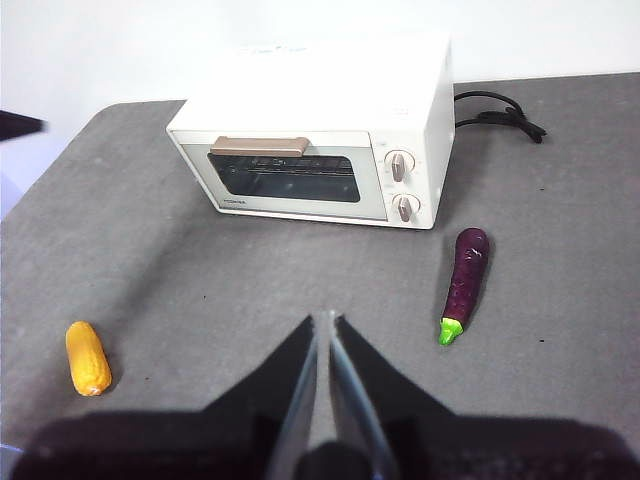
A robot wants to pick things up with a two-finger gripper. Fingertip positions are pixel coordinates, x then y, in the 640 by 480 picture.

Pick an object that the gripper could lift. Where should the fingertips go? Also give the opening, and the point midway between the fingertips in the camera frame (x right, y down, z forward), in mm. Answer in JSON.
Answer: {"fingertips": [[443, 284], [488, 292]], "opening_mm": 55, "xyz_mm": [177, 64, 581]}

